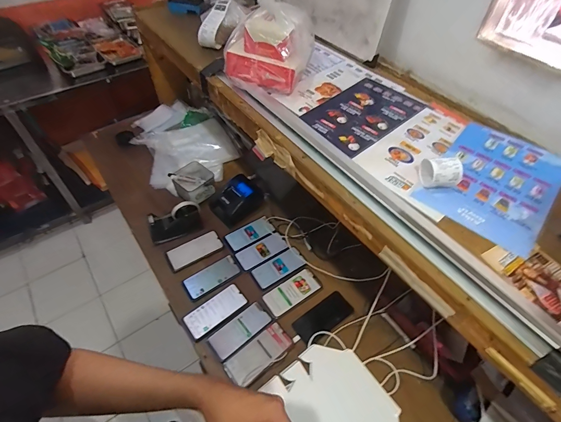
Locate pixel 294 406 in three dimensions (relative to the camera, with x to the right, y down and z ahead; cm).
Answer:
(3.1, 43.6, 70.7)

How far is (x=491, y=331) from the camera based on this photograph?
1.486 feet

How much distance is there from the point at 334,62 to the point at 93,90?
3.905 feet

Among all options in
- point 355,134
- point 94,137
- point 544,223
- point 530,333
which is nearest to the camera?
point 530,333

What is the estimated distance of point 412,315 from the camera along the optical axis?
81.0 centimetres

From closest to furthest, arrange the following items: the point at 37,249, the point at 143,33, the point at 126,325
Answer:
the point at 143,33 → the point at 126,325 → the point at 37,249

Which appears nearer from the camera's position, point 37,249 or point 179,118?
point 179,118

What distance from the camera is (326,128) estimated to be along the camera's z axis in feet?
2.390

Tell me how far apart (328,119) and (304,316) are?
50.6 cm

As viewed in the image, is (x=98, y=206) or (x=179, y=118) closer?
(x=179, y=118)

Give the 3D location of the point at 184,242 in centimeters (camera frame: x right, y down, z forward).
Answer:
(-29.3, 9.7, 96.7)

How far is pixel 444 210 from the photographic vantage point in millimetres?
575

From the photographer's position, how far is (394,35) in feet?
2.721

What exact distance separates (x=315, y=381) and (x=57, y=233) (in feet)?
5.734

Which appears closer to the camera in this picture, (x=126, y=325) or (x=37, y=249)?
(x=126, y=325)

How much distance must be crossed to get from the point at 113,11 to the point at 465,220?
1.978 metres

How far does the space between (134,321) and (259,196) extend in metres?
1.017

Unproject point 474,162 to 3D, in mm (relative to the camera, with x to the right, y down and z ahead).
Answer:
(396, -100, 646)

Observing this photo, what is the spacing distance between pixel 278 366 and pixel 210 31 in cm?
90.8

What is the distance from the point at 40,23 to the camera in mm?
1535

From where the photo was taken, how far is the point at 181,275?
906 mm

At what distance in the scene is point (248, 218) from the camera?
3.390 ft

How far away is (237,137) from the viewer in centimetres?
127.3
